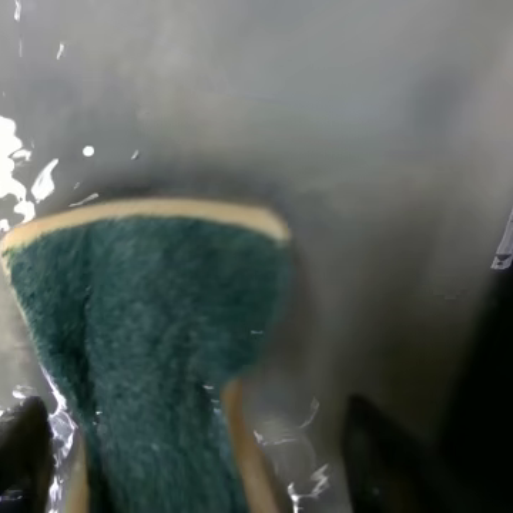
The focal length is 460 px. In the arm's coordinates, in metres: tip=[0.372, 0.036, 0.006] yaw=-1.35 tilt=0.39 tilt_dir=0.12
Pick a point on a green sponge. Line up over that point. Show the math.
Green sponge: pixel (154, 328)
Spot straight below the gripper: (192, 421)
Offset right in the image ≈ -0.008 m
Offset up in the image ≈ 0.019 m
Image right, in the arm's axes = (cos(yaw), sin(yaw)) = (cos(-1.35), sin(-1.35)) = (0.219, -0.976)
Image up, in the arm's axes = (-sin(yaw), cos(yaw)) = (0.976, 0.219)
Move = offset right * image right + offset up * image up = -0.008 * (0.219, -0.976) + 0.019 * (0.976, 0.219) = (0.017, 0.012) m
Goal = tip + move = (0.372, 0.036) + (0.017, 0.012) = (0.389, 0.048) m
Distance to move = sqrt(0.017^2 + 0.012^2) = 0.021 m
Lined up already (within 0.02 m)? 0.021 >= 0.02, so no
